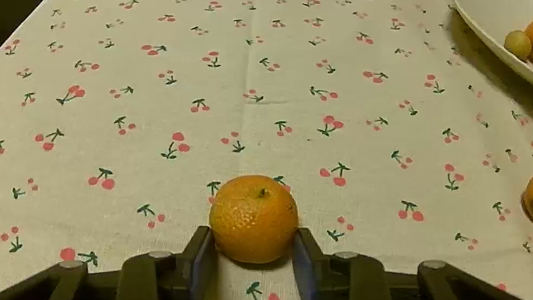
- To centre the cherry-print cloth @ 178,80 by extending the frame, which side should I extend, left or right?
= left
- Which side should I shove the cherry-print cloth @ 178,80 from, right or left, so it slides out of the frame across the closer side edge?
= right
